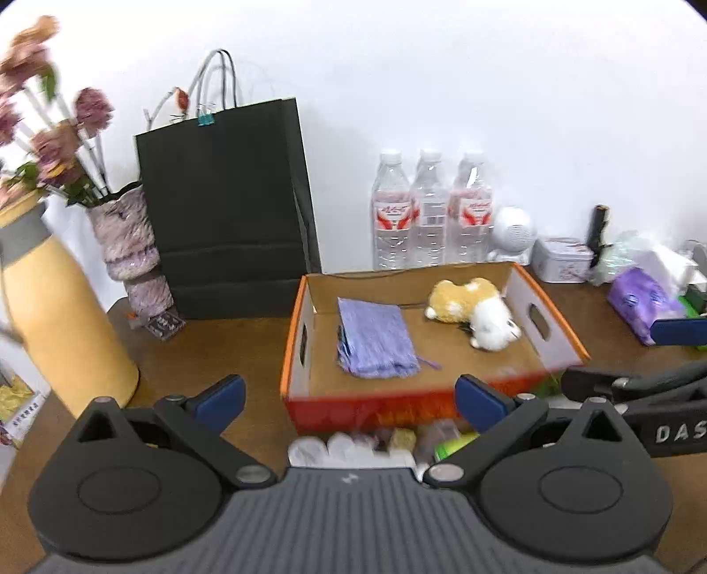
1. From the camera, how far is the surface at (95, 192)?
40.7 cm
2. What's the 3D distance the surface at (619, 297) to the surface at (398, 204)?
42.5 cm
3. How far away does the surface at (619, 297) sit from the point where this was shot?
43.8 cm
